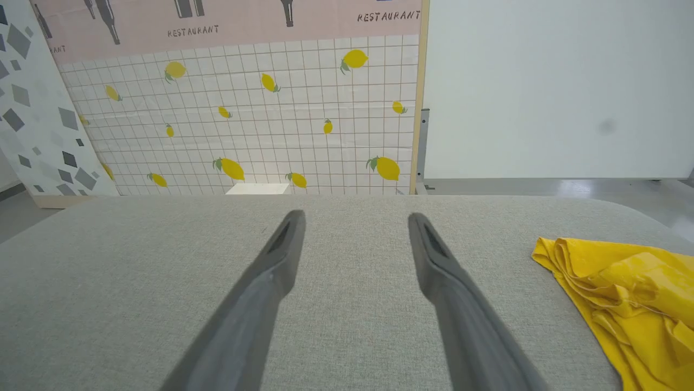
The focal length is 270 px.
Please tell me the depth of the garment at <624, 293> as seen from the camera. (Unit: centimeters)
20.7 centimetres.
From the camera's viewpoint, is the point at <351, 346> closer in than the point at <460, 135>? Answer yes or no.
Yes.
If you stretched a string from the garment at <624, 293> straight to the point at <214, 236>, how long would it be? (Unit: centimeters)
44.1 centimetres.
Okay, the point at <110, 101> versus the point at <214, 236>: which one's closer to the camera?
The point at <214, 236>.
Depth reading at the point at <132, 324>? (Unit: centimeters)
24.9 centimetres.
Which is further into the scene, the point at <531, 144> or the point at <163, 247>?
The point at <531, 144>.
